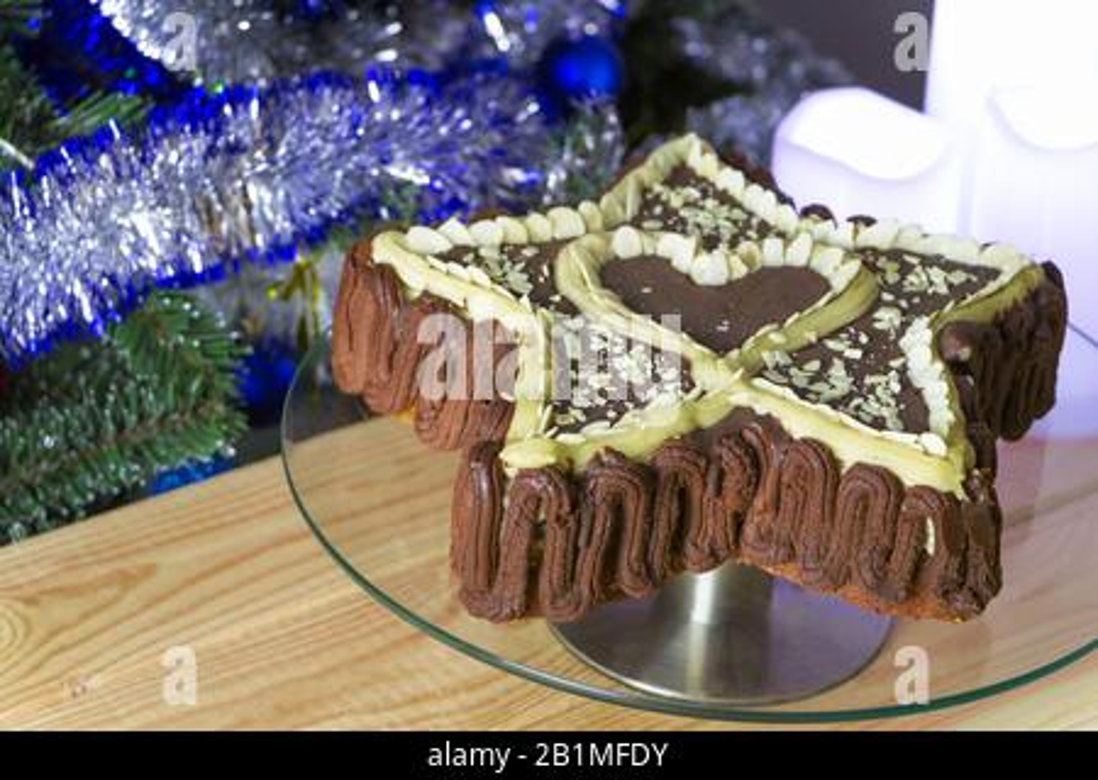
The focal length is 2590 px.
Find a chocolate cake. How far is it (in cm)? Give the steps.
Position in the image: (706, 393)
Edge pixels: (333, 357), (1035, 415)
Apparent size = √((1035 − 333)² + (415 − 357)²) = 704 px
Physical size ≈ 26.4 cm
Depth = focal length × physical size / apparent size = 2590 × 26.4 / 704 = 97.1 cm
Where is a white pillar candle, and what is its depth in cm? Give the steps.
Position in the image: (867, 159)
Edge pixels: (779, 130), (957, 188)
Apparent size = √((957 − 779)² + (188 − 130)²) = 187 px
Physical size ≈ 8.6 cm
Depth = focal length × physical size / apparent size = 2590 × 8.6 / 187 = 119.1 cm
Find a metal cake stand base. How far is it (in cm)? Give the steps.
Position in the image: (728, 639)
Edge pixels: (555, 632), (884, 639)
Apparent size = √((884 − 555)² + (639 − 632)²) = 329 px
Physical size ≈ 13.3 cm
Depth = focal length × physical size / apparent size = 2590 × 13.3 / 329 = 104.7 cm
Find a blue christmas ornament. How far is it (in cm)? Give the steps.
Position in the image: (581, 69)
Edge pixels: (540, 71), (623, 67)
Apparent size = √((623 − 540)² + (71 − 67)²) = 83 px
Physical size ≈ 4.2 cm
Depth = focal length × physical size / apparent size = 2590 × 4.2 / 83 = 131.1 cm
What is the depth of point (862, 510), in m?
0.922
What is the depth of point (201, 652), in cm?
106.7
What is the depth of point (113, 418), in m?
1.182
